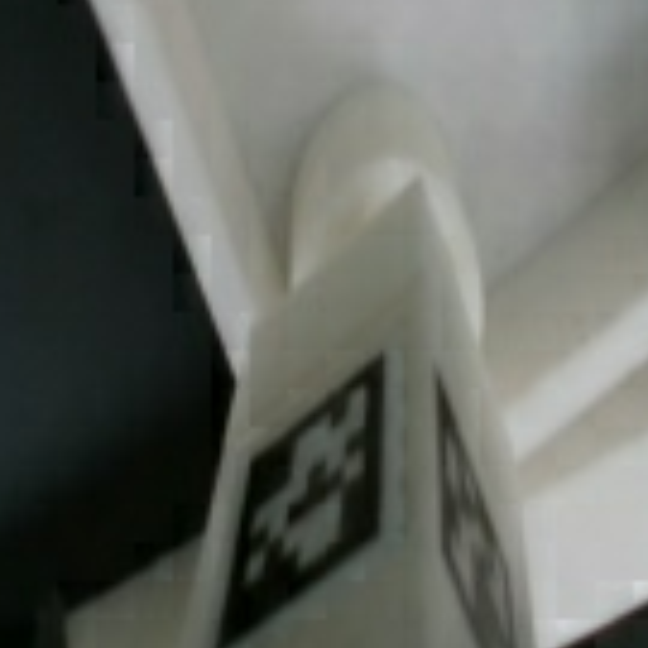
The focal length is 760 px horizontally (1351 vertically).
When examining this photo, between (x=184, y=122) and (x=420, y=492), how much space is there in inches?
2.34

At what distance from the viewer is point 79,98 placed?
5.78 inches

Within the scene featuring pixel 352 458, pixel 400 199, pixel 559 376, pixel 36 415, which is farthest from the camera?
pixel 36 415

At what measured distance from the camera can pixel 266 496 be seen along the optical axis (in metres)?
0.090

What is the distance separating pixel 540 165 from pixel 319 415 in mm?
76

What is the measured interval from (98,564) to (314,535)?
4.19 inches

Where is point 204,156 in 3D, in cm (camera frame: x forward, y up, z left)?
(12.2, 1.5, 1.9)

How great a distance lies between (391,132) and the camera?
130mm

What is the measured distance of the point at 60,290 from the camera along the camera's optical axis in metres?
0.157

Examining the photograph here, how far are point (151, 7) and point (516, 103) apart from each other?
0.235ft

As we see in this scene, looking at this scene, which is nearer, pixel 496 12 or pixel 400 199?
pixel 400 199

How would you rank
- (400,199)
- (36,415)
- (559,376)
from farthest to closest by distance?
1. (36,415)
2. (559,376)
3. (400,199)

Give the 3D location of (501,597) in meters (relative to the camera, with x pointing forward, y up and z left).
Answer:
(0.089, -0.018, -0.021)

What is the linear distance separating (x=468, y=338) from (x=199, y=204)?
0.145 ft

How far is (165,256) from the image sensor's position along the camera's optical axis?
6.12 inches

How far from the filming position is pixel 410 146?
12.9cm

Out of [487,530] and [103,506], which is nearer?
[487,530]

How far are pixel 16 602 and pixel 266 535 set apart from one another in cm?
11.1

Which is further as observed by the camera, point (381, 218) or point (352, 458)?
point (381, 218)

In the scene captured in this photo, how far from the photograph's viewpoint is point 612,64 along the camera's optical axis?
146 mm

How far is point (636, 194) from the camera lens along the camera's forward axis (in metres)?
0.147

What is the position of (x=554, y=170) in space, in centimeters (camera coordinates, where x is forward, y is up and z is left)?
(15.1, 1.7, -4.6)

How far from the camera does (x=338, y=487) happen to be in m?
0.083
